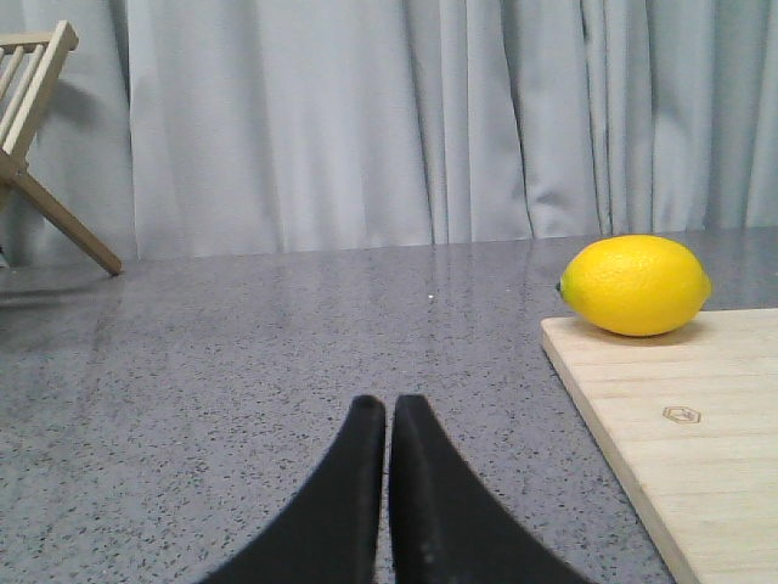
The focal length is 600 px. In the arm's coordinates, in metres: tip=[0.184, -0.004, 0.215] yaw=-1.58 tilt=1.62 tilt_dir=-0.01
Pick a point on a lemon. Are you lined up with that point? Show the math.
Lemon: pixel (635, 286)
Spot straight below the gripper: below the picture
Gap right in the picture ≈ 0.151 m
Gap up in the picture ≈ 0.241 m
Picture right, in the arm's axes = (cos(yaw), sin(yaw)) = (cos(-1.58), sin(-1.58)) = (-0.009, -1.000)
Picture up, in the arm's axes = (-sin(yaw), cos(yaw)) = (1.000, -0.009)
Move = gap right · picture right + gap up · picture up = 0.151 · (-0.009, -1.000) + 0.241 · (1.000, -0.009) = (0.240, -0.153) m
Target = tip + move = (0.184, -0.004) + (0.240, -0.153) = (0.424, -0.157) m
Distance to move = √(0.240² + (-0.153)²) = 0.285 m
Lined up (within 0.02 m)? 0.285 ≥ 0.02, so no
